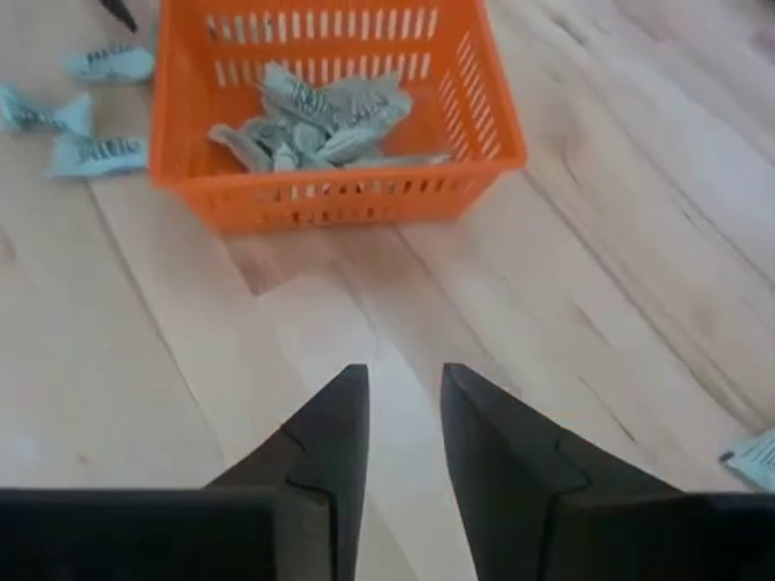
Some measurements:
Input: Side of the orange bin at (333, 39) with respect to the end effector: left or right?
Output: left
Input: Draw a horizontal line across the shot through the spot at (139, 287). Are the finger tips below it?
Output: yes
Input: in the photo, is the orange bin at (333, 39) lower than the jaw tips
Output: no
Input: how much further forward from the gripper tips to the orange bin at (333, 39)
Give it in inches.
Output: 8.1 inches
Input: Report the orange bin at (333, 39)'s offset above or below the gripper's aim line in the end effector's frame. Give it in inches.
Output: up 3.3 inches
